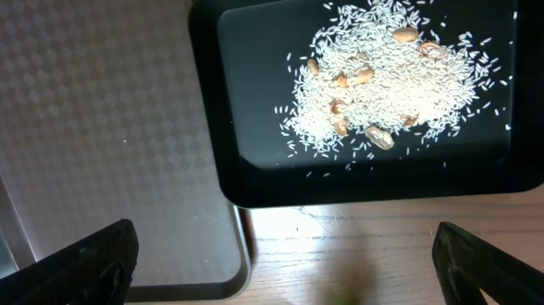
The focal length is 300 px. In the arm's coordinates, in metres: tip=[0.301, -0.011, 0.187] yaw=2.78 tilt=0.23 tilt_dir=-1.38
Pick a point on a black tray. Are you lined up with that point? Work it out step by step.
Black tray: pixel (256, 19)
Where the gripper would land: (307, 127)
Gap right in the image ≈ -0.048 m
Gap up in the image ≈ 0.097 m
Image right, in the arm's axes = (cos(yaw), sin(yaw)) = (cos(2.78), sin(2.78)) = (-0.935, 0.354)
Image up, in the arm's axes = (-sin(yaw), cos(yaw)) = (-0.354, -0.935)
Move = gap right × image right + gap up × image up = -0.048 × (-0.935, 0.354) + 0.097 × (-0.354, -0.935) = (0.011, -0.108) m
Target = tip + move = (0.301, -0.011) + (0.011, -0.108) = (0.312, -0.119) m
Distance to move = √(0.011² + (-0.108)²) = 0.109 m
Lined up (within 0.02 m)? 0.109 ≥ 0.02, so no
